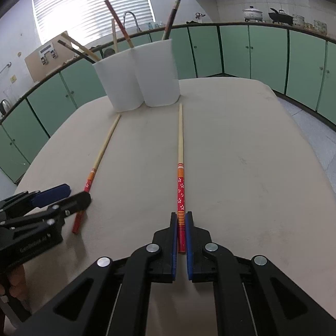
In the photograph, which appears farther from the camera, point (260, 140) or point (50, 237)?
point (260, 140)

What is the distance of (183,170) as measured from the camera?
0.520 ft

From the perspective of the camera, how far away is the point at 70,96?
124.1 centimetres

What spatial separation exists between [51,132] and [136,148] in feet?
5.617

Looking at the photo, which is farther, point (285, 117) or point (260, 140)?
point (285, 117)

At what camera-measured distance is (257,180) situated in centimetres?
13.0

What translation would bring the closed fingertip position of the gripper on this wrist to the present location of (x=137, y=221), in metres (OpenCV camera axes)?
(-0.039, 0.004, 0.007)

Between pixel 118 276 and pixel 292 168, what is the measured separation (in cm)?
17.5

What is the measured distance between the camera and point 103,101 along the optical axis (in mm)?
413

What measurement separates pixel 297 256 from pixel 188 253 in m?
0.088

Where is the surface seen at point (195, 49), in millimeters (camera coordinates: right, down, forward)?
(285, -1385, 1448)

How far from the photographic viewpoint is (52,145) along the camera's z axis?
0.324 meters

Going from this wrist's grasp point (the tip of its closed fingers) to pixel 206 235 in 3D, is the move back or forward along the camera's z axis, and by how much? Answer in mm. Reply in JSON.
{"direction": "back", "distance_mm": 37}

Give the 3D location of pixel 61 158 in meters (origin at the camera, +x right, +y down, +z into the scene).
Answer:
(-0.209, -0.022, 0.260)

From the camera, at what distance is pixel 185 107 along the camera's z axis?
255 mm

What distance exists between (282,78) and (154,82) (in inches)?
60.10

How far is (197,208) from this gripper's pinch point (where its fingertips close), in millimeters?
16

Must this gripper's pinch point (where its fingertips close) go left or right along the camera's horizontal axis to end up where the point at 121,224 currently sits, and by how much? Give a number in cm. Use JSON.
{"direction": "left", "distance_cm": 5.5}

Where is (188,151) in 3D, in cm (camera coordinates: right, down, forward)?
(2.3, -1.8, 17.7)

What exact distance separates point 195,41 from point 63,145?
1852 millimetres

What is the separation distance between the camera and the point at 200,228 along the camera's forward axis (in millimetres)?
96

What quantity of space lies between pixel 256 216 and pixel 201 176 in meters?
0.063

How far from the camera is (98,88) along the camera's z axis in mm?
1338

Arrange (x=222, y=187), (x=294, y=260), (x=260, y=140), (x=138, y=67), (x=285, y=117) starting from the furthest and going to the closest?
(x=138, y=67) → (x=285, y=117) → (x=260, y=140) → (x=222, y=187) → (x=294, y=260)

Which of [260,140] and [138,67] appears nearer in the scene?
[260,140]

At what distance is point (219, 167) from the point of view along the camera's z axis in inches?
5.95

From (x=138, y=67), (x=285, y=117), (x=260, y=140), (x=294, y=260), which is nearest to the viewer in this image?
(x=294, y=260)
